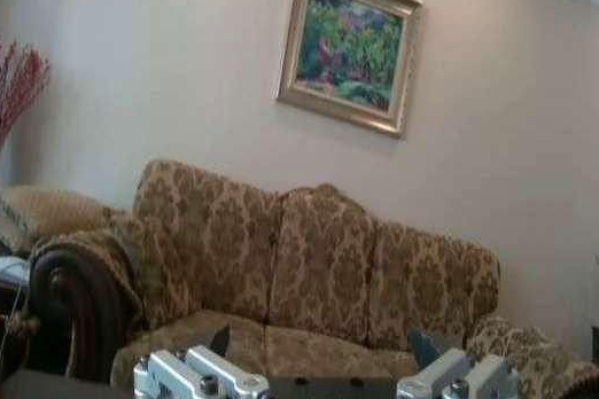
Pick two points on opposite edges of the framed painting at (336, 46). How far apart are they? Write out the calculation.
Real size ≈ 77.7 cm
Edges: (287, 38), (412, 59)
Size in the image = √((412 - 287)² + (59 - 38)²) = 127 px
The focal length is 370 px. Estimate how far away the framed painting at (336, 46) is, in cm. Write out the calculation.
Depth = focal length · real size / size in the image = 370 · 77.7 / 127 = 226.4 cm
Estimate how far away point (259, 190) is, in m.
1.983
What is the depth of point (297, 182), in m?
2.258
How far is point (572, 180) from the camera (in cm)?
247.6
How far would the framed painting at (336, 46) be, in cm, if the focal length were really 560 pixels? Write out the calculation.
Depth = focal length · real size / size in the image = 560 · 77.7 / 127 = 342.6 cm
